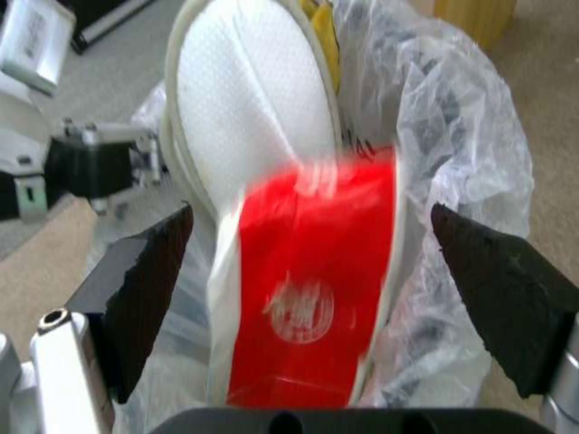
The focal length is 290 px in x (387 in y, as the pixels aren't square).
Query: how far away is the point at (28, 269) from the camera in this shot
Use m.
Result: roughly 0.657 m
Query: Tell which is farther away: the point at (534, 97) or the point at (142, 307).
Result: the point at (534, 97)
Query: From the camera, how far is the point at (493, 286)? Use m.
Result: roughly 0.090 m
Query: How far is the point at (44, 236) from me, looking through this camera? Use m.
Result: roughly 0.703 m
Query: What's the depth to the point at (129, 360)? Use m.
Result: roughly 0.077 m
Query: Checking: how far is the point at (563, 62) from my camera right now? Use m.
Result: roughly 0.623 m
